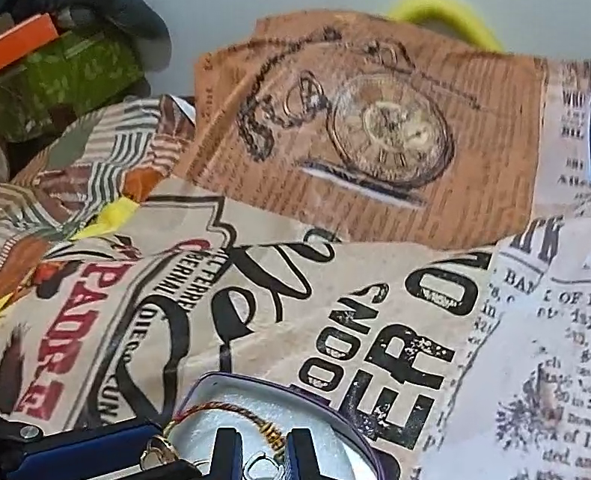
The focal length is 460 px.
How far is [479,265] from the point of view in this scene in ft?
0.844

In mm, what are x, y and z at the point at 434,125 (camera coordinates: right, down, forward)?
(144, -122, 459)

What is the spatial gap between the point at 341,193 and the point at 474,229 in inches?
4.84

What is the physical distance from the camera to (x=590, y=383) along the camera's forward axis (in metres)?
0.190

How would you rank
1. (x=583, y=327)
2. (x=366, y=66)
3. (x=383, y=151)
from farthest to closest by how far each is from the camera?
(x=366, y=66) → (x=383, y=151) → (x=583, y=327)

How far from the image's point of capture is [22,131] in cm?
142.2

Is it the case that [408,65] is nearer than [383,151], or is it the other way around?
[383,151]

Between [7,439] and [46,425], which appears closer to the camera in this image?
[7,439]

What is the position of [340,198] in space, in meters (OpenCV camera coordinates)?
(0.041, -0.038, 0.416)

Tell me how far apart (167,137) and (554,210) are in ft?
2.362

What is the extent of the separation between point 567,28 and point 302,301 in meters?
1.152

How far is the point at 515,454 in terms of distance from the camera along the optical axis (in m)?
0.173

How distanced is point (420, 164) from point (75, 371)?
1.162 feet

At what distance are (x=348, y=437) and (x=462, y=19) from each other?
119.7 cm

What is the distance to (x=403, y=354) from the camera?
22.4cm

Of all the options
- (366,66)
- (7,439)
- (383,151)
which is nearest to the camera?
(7,439)

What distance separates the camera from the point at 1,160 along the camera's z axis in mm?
1491

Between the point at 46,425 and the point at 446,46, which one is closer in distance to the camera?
the point at 46,425

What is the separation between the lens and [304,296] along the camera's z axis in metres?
0.292

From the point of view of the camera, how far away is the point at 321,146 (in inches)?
17.21

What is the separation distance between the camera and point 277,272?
0.318 m

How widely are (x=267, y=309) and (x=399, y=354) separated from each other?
0.293 ft

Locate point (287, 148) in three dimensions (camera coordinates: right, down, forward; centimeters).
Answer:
(-0.7, -8.9, 44.3)
